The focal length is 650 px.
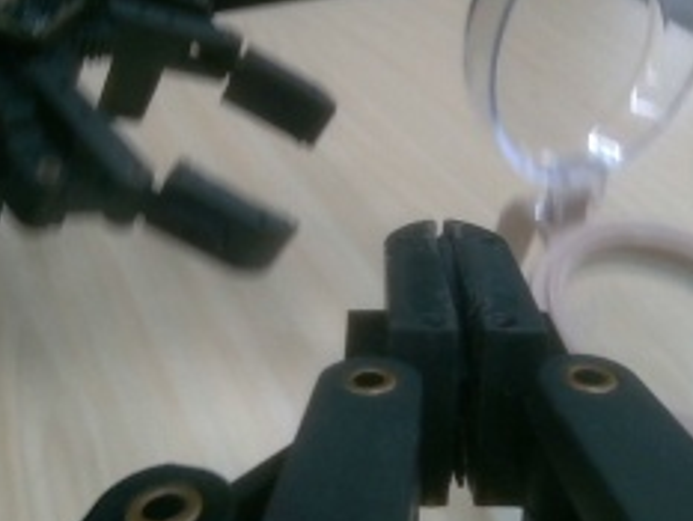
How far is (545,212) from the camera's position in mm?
200

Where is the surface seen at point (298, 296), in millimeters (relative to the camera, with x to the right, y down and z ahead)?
(-20, 15, 287)

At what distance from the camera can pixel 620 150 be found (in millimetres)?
194

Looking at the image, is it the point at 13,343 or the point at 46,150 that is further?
the point at 13,343

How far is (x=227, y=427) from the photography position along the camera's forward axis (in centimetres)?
24.2

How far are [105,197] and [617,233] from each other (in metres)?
0.150

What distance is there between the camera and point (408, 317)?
81 millimetres

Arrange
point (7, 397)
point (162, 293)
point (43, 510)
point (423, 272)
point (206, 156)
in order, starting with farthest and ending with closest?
point (206, 156) → point (162, 293) → point (7, 397) → point (43, 510) → point (423, 272)

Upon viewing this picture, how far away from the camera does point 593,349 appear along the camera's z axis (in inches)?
10.84

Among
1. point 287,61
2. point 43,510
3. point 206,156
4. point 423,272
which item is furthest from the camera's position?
point 287,61

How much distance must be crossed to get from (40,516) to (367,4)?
408 millimetres

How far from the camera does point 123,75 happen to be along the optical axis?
0.238 m

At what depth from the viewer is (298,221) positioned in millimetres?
320

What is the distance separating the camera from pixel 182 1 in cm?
23.6

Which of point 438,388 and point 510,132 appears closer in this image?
point 438,388

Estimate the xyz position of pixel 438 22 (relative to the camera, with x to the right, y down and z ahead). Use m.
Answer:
(0.070, -0.180, 0.478)

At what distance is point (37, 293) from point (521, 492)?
254 mm

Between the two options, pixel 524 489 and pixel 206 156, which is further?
pixel 206 156

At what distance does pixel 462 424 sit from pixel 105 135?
0.138 metres

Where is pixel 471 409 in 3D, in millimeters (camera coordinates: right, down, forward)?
(16, 18, 80)

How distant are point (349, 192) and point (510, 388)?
26.5 centimetres

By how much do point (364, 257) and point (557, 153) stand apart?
0.424 feet

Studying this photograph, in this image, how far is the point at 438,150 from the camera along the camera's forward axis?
1.209 feet
